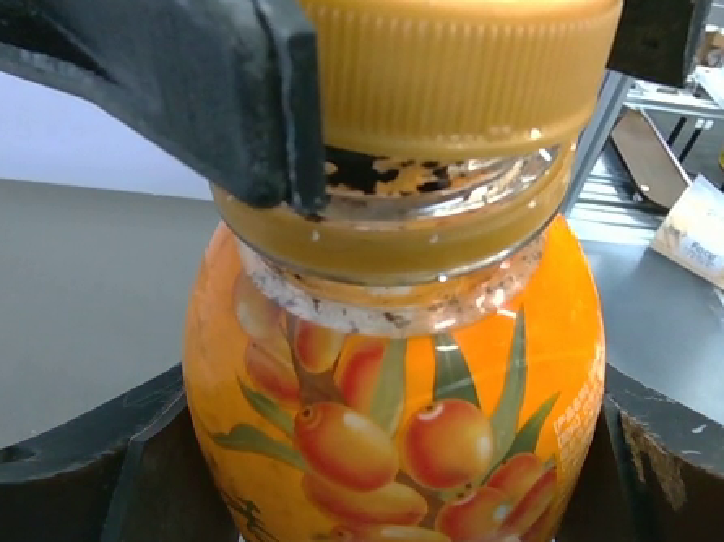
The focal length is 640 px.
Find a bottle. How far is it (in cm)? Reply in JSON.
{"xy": [395, 348], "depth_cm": 7.2}
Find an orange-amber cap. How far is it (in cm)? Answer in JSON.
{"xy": [465, 12], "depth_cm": 4.8}
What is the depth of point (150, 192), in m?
0.856
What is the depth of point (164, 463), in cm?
8.3
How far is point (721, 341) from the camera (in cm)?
82.1
